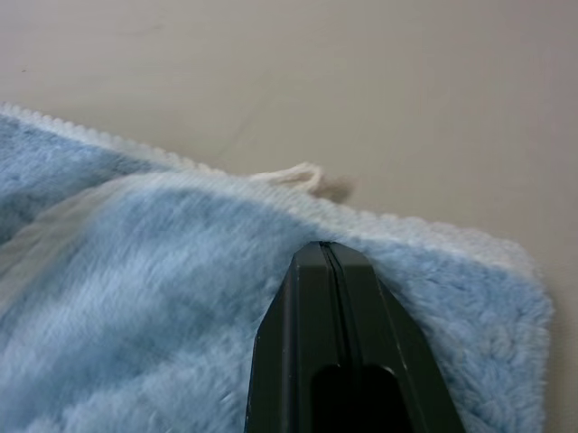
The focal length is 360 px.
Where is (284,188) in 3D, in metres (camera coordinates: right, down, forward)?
(0.000, -0.008, 0.109)

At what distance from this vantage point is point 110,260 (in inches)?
3.78

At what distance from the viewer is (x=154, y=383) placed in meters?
0.08

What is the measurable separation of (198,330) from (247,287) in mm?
15

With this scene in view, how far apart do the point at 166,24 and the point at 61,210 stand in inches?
7.58

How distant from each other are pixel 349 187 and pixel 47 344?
0.10 metres

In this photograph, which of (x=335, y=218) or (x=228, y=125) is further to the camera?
(x=228, y=125)

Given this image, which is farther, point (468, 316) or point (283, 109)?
point (283, 109)

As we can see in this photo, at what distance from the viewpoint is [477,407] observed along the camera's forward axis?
0.07 metres

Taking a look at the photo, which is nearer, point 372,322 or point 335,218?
point 372,322

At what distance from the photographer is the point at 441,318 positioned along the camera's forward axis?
79mm

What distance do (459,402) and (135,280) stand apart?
0.08 m

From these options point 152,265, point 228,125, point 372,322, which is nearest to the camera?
point 372,322

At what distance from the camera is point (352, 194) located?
121 mm

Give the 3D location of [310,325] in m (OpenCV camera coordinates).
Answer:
(0.005, 0.019, 0.062)

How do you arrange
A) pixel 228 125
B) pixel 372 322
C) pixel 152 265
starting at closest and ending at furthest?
pixel 372 322, pixel 152 265, pixel 228 125

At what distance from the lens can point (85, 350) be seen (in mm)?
87

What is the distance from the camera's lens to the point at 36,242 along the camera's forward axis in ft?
0.34

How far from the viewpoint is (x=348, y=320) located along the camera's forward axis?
2.51 inches

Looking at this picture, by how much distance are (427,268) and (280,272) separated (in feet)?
0.12

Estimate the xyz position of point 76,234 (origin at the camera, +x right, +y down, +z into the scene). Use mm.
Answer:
(-60, 6, 101)

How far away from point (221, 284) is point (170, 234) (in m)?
0.02

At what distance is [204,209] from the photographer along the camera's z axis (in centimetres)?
9.9
